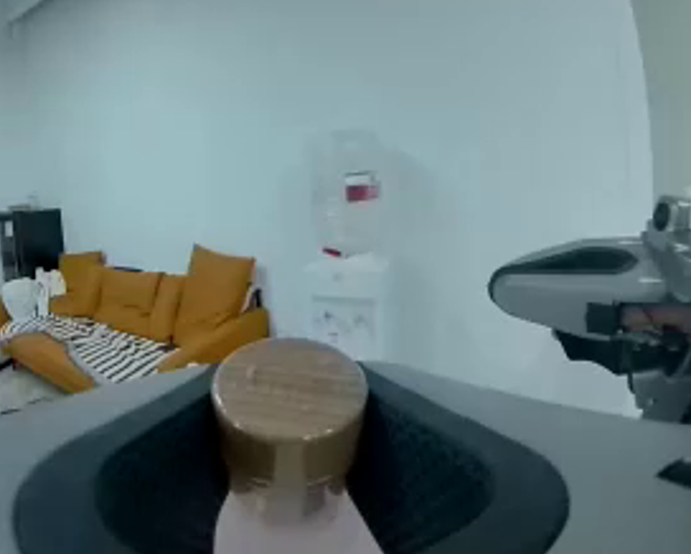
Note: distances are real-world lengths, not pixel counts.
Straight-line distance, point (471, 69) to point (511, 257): 0.80 m.
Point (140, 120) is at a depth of 2.03 m.
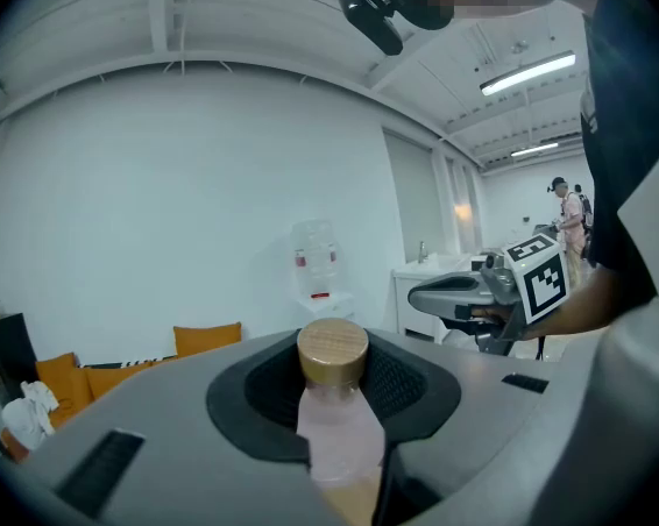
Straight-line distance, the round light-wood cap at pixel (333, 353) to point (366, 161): 1.96 m.
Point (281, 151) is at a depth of 1.19 m.
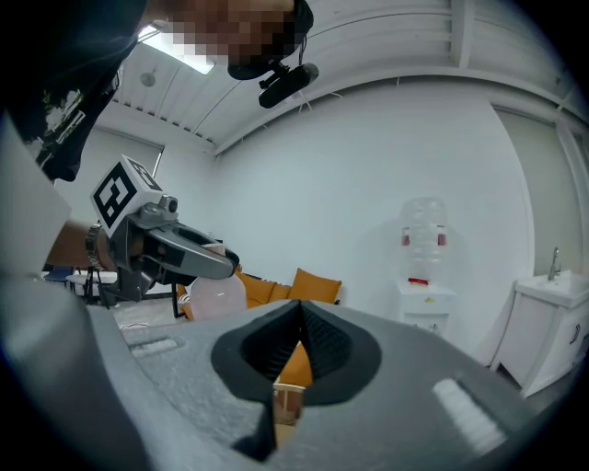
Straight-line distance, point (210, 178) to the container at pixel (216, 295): 3.20 m.
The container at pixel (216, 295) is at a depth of 0.14 m.
